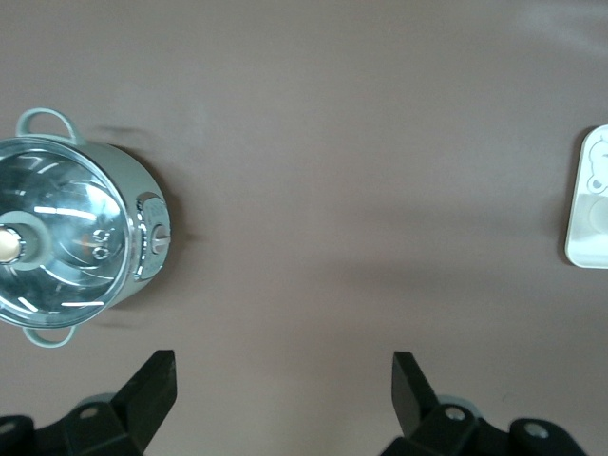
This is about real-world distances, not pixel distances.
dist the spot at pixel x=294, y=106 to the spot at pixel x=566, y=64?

0.412 m.

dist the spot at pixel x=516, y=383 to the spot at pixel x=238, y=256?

0.515 m.

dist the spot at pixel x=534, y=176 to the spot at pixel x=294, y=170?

0.375 m.

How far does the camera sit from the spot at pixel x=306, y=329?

0.608 m.

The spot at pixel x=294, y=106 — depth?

0.555 m.

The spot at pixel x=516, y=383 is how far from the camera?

0.621 m.

